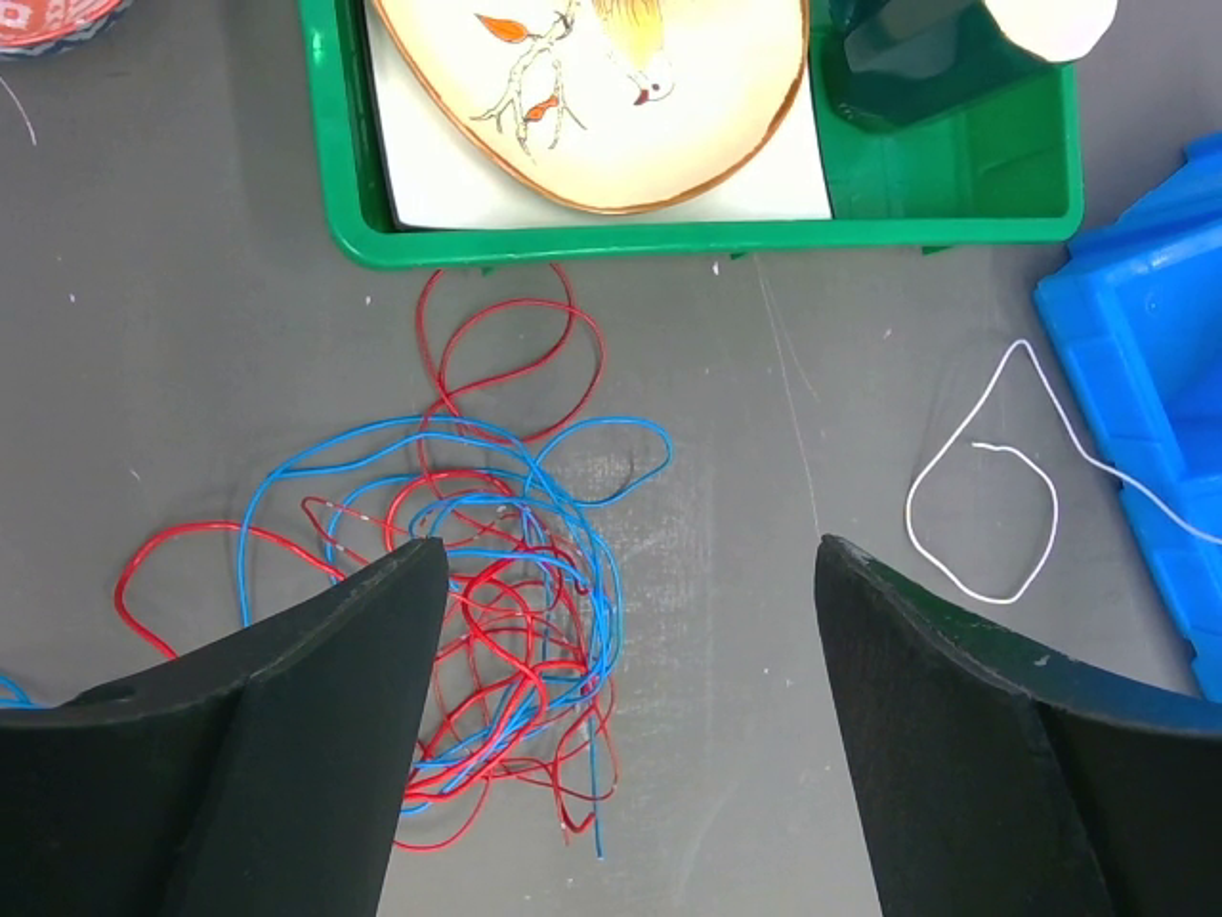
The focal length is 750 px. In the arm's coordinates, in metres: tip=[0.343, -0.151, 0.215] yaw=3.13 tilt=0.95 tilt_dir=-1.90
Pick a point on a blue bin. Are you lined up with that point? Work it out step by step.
Blue bin: pixel (1121, 333)
Spot straight below the gripper: (452, 510)
Error right in the picture: about 0.356 m
Error up in the picture: about 0.094 m
Picture right, in the arm's axes = (cos(yaw), sin(yaw)) = (cos(3.13), sin(3.13)) = (-1.000, 0.012)
Picture up, in the arm's axes = (-sin(yaw), cos(yaw)) = (-0.012, -1.000)
Move = error right * picture right + error up * picture up = 0.356 * (-1.000, 0.012) + 0.094 * (-0.012, -1.000) = (-0.357, -0.090) m
Goal = tip + move = (0.343, -0.151) + (-0.357, -0.090) = (-0.014, -0.241) m
Distance to move = sqrt((-0.357)^2 + (-0.090)^2) = 0.368 m
Lined up (within 0.02 m)? 0.368 >= 0.02, so no
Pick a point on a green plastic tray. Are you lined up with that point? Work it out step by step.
Green plastic tray: pixel (986, 172)
Spot straight below the gripper: (452, 510)
Error right in the picture: about 0.294 m
Error up in the picture: about 0.187 m
Picture right, in the arm's axes = (cos(yaw), sin(yaw)) = (cos(3.13), sin(3.13)) = (-1.000, 0.012)
Picture up, in the arm's axes = (-sin(yaw), cos(yaw)) = (-0.012, -1.000)
Move = error right * picture right + error up * picture up = 0.294 * (-1.000, 0.012) + 0.187 * (-0.012, -1.000) = (-0.296, -0.183) m
Goal = tip + move = (0.343, -0.151) + (-0.296, -0.183) = (0.047, -0.334) m
Distance to move = sqrt((-0.296)^2 + (-0.183)^2) = 0.348 m
Lined up (within 0.02 m)? 0.348 >= 0.02, so no
